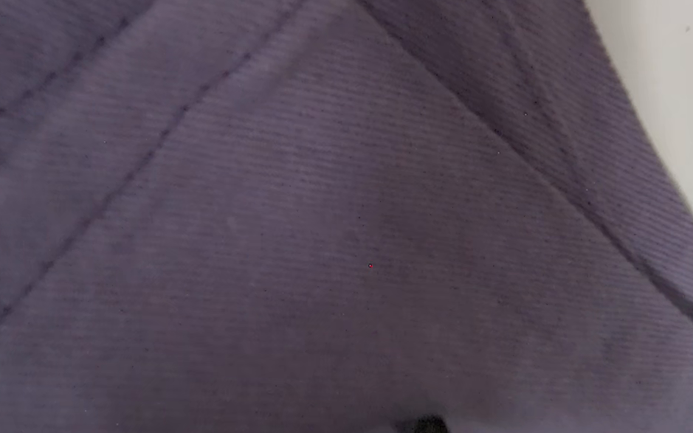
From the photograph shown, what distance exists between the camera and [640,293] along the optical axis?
0.347ft

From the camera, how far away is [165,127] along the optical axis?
8.0 centimetres

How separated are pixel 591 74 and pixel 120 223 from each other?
0.09 metres

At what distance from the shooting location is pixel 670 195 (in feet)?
0.35

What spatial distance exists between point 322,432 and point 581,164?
70 mm

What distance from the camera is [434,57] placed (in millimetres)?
86

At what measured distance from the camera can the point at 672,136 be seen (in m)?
0.10

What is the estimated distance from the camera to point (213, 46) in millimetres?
78

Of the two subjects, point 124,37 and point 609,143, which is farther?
point 609,143

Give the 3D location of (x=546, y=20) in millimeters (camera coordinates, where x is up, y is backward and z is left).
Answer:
(35, -89, -38)

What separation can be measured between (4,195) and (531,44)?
0.09 metres

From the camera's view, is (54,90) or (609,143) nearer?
(54,90)

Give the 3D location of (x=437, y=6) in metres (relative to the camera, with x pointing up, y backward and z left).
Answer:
(0.035, -0.083, -0.016)

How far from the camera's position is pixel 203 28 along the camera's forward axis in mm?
77

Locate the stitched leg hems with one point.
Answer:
(282,175)

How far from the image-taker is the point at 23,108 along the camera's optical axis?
76 millimetres

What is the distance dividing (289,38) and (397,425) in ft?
0.24
